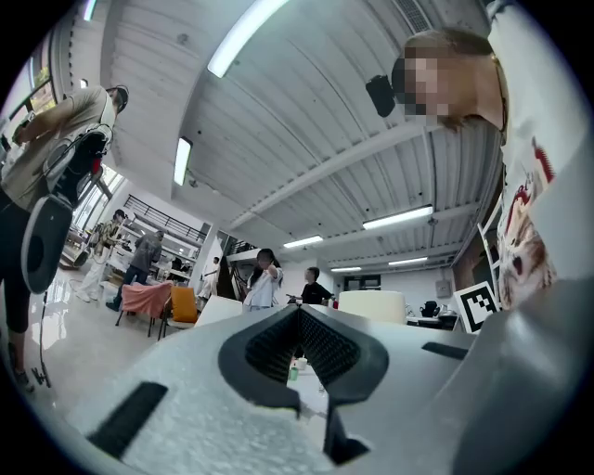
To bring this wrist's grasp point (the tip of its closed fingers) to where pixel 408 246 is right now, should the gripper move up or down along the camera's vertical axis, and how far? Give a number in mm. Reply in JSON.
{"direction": "down", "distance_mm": 242}

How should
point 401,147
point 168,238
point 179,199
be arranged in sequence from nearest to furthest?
point 401,147
point 179,199
point 168,238

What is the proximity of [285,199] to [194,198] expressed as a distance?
253.8cm

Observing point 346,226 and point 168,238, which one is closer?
point 346,226

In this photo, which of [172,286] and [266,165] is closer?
[172,286]

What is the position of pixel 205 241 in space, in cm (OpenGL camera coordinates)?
(-251.9, -13.1, -344.7)

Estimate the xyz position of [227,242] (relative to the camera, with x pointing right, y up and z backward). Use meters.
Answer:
(-4.516, -0.371, -8.550)

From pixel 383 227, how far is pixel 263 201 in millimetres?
2887

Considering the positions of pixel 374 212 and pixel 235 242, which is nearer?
pixel 374 212

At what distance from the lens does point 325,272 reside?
564.1cm

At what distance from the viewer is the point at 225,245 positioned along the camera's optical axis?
8.45 meters

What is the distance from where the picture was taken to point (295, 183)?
2239 millimetres

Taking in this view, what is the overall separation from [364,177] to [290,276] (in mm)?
4817

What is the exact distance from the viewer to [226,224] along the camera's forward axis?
4137 millimetres

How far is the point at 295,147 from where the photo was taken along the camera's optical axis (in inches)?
70.61

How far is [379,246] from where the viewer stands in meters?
4.04

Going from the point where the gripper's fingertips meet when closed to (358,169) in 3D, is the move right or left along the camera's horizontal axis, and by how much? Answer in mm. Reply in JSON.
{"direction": "right", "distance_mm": 926}

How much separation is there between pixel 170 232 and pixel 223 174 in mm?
2103

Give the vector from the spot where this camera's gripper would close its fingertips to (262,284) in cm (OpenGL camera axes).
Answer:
(-40.2, -47.8, -138.6)

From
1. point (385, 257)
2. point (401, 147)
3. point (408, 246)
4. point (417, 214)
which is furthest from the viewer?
point (385, 257)

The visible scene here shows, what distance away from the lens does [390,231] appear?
3057 millimetres

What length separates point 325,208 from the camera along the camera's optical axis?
2.89 meters

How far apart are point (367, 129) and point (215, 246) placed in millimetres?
7567

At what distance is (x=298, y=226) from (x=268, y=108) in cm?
278.7

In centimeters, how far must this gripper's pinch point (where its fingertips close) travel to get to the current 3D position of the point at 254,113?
212.0

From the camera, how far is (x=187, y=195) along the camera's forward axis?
3099mm

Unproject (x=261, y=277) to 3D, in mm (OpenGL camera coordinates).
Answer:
(-425, -482, -1582)
